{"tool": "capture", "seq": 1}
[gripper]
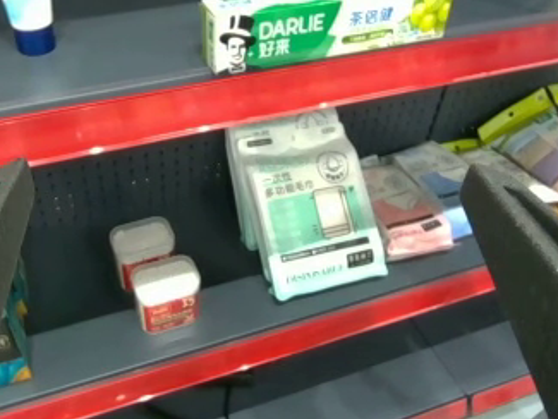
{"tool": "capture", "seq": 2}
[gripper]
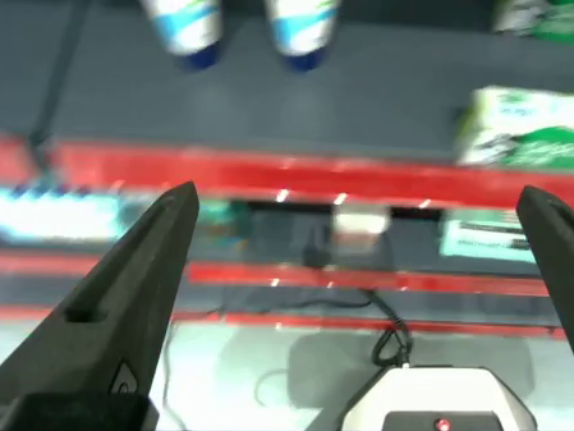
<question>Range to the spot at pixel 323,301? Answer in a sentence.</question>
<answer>The camera's distance to the spot at pixel 323,301 comes out to 43.3 inches.</answer>
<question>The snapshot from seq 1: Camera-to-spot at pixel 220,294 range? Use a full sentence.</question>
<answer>Seen from the camera, the spot at pixel 220,294 lies at a depth of 33.1 inches.</answer>
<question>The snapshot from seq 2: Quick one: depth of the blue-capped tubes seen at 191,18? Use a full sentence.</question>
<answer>The camera is separated from the blue-capped tubes seen at 191,18 by 13.0 inches.</answer>
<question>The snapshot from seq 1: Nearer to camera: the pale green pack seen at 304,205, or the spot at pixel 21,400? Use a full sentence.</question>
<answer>Comparing the pale green pack seen at 304,205 and the spot at pixel 21,400, the smaller distance from the camera belongs to the spot at pixel 21,400.</answer>
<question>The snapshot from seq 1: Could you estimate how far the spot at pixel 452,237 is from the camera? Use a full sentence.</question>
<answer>The distance between the lens and the spot at pixel 452,237 is 36.0 inches.</answer>
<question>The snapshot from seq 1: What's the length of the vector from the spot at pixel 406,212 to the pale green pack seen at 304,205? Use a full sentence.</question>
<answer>The distance of the spot at pixel 406,212 from the pale green pack seen at 304,205 is about 7.2 inches.</answer>
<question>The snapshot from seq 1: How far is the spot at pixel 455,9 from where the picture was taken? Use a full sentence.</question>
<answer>The distance from the camera to the spot at pixel 455,9 is 22.8 inches.</answer>
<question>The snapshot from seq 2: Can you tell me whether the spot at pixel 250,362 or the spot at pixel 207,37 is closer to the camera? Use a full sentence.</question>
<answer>Of the two, the spot at pixel 250,362 and the spot at pixel 207,37, the one nearest the camera is the spot at pixel 207,37.</answer>
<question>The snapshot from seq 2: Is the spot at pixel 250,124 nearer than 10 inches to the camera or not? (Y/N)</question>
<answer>N</answer>
